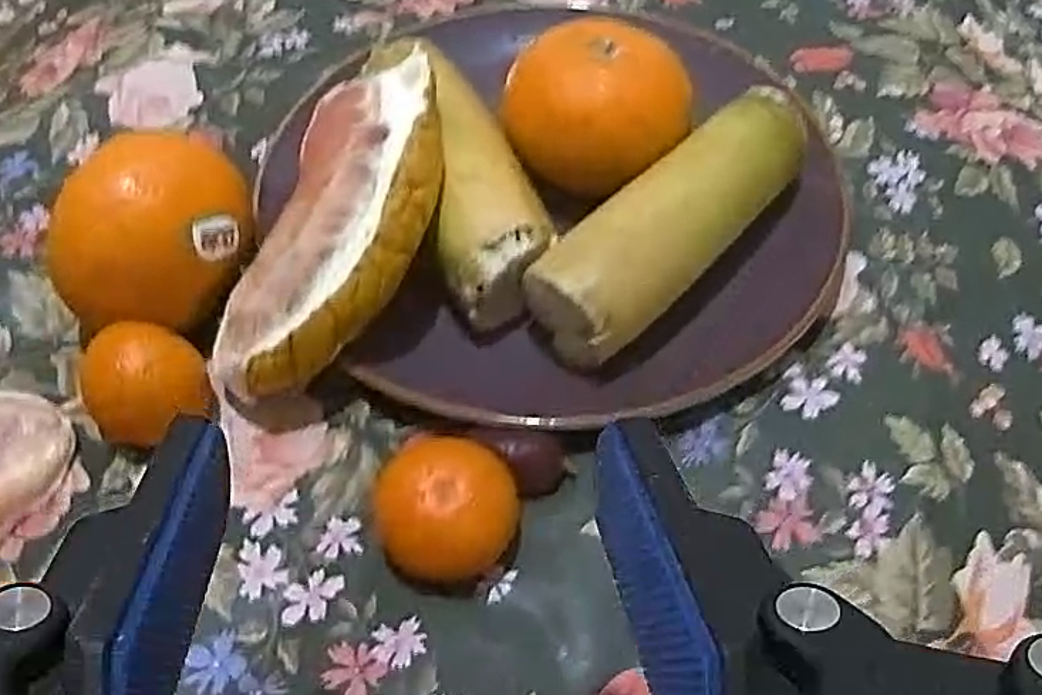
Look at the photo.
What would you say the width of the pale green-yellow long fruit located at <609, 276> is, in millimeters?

Approx. 33 millimeters.

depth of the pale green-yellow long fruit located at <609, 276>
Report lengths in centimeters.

Approx. 22.5 centimeters.

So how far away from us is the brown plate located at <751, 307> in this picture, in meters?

Approx. 0.241 meters.

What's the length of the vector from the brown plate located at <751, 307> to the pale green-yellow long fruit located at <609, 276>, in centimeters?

Approx. 5.1 centimeters.

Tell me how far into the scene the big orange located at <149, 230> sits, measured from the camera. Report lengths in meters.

Approx. 0.236 meters.

